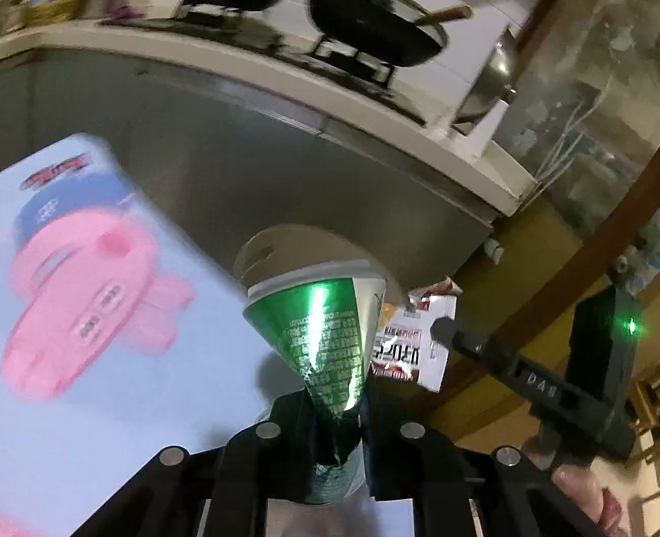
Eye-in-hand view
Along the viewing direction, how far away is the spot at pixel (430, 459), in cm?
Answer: 6.2cm
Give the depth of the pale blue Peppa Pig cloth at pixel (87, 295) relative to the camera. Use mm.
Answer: 183mm
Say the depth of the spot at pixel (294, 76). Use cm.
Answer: 41.8cm
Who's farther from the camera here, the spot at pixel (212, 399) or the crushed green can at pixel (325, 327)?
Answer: The spot at pixel (212, 399)
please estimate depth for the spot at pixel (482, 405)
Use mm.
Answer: 472mm
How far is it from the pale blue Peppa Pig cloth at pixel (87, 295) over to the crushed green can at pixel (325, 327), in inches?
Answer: 7.9in
